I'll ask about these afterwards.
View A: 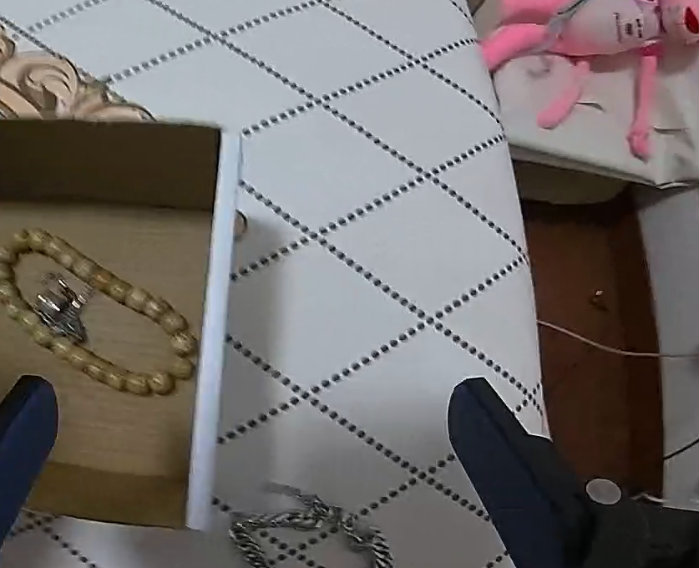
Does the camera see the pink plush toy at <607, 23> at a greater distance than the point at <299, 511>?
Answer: Yep.
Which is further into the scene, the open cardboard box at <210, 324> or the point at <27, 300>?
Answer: The point at <27, 300> is deeper.
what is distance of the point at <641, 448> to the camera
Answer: I'd estimate 70.4cm.
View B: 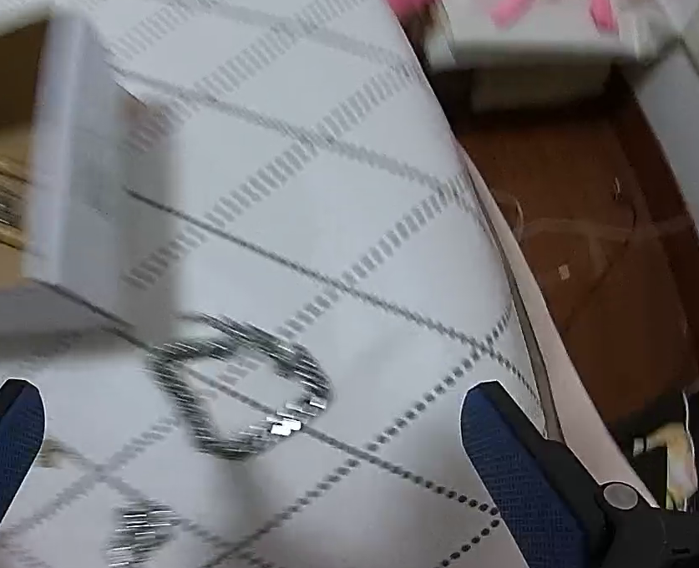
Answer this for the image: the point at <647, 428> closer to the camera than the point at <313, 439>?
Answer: Nope.
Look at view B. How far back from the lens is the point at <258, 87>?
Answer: Approximately 23.1cm.
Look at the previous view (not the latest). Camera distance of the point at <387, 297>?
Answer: Around 22.3cm.
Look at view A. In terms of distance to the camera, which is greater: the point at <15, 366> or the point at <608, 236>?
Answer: It's the point at <608, 236>.
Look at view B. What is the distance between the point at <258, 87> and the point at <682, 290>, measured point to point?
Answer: 71.6cm
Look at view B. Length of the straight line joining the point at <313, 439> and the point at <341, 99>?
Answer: 15.1cm or so.
